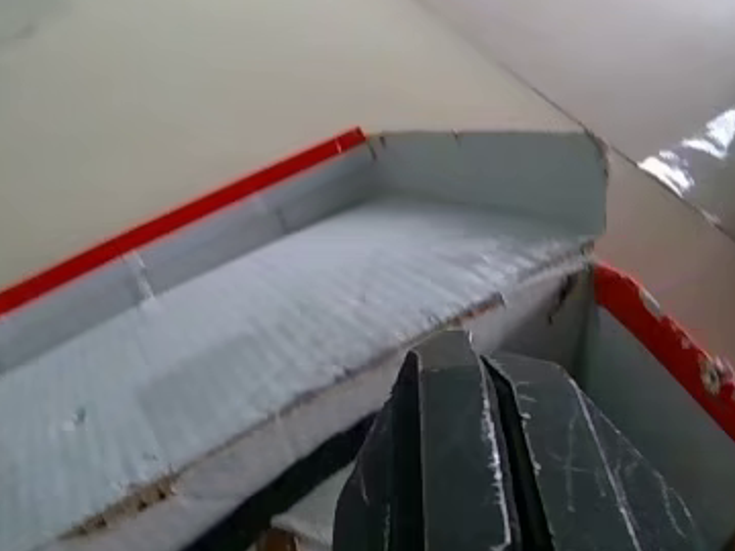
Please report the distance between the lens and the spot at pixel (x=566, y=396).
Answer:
7.9 centimeters
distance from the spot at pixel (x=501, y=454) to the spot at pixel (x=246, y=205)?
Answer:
19.6 centimeters
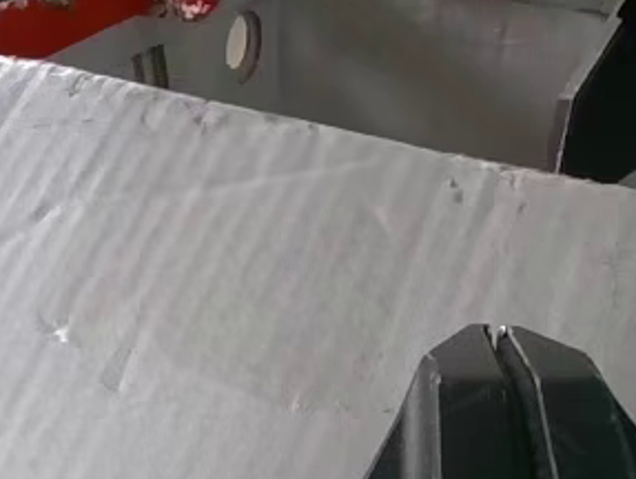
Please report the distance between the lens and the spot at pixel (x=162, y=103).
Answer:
13.5 centimeters
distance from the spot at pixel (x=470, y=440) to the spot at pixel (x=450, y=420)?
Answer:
0.5 centimeters
